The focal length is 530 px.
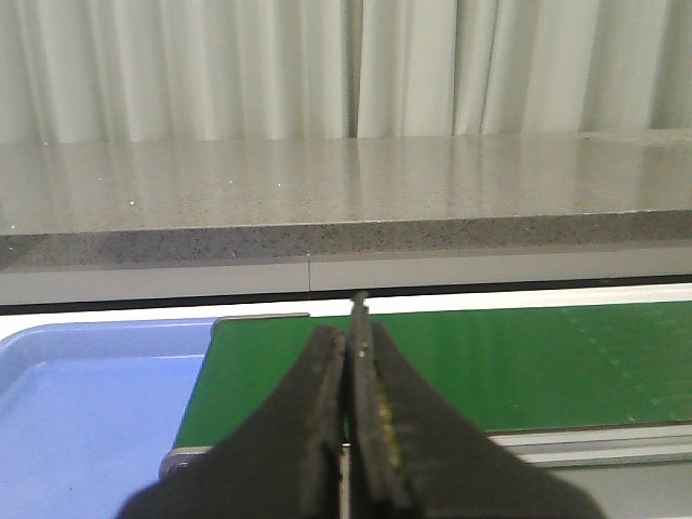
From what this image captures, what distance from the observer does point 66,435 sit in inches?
16.06

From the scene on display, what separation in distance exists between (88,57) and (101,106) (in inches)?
3.80

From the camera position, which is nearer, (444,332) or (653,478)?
(653,478)

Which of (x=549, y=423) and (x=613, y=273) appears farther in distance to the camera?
(x=613, y=273)

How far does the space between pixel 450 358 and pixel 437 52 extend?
89.4cm

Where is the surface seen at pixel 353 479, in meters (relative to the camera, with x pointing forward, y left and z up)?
(0.089, -0.001, -0.040)

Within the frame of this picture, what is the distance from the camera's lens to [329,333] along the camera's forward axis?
106 mm

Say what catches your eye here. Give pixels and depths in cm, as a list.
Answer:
- blue tray (88, 411): 43.4 cm

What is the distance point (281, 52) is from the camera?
1.109 m

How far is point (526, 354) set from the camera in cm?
38.4

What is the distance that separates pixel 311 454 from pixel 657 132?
1372 mm

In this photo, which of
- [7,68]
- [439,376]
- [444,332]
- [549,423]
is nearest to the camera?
[549,423]

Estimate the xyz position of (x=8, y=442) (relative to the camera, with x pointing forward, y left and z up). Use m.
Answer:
(0.401, 0.253, -0.153)

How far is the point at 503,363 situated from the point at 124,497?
26.7 centimetres

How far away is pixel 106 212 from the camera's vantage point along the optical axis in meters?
0.644

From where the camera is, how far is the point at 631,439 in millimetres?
320

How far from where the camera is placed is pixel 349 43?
1.119 metres

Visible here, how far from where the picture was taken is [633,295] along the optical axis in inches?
25.03
